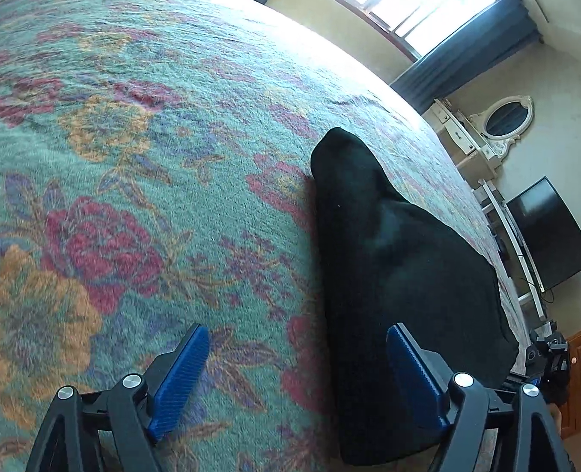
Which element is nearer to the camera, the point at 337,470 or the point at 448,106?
the point at 337,470

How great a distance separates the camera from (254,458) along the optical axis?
7.7 centimetres

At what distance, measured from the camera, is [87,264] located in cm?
8.3

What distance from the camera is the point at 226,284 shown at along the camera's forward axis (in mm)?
117

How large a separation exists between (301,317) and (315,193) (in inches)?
3.95

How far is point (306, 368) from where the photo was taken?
0.12m

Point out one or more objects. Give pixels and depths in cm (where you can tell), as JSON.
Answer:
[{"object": "black pants", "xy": [404, 279]}, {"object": "floral blanket", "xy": [125, 184], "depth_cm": 11.3}]

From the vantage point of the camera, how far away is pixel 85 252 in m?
0.09

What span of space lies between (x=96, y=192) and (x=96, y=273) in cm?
4.3

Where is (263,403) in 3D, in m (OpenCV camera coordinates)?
(-0.012, 0.070, 0.095)

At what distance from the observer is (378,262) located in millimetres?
151

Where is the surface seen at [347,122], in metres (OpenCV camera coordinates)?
(0.081, -0.167, 0.356)

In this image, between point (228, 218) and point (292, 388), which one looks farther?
point (228, 218)

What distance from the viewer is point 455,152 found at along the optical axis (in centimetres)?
205.3

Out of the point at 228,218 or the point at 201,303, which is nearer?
the point at 201,303

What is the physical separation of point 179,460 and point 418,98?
128.74 inches

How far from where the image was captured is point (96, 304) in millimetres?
78

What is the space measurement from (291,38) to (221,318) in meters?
0.70
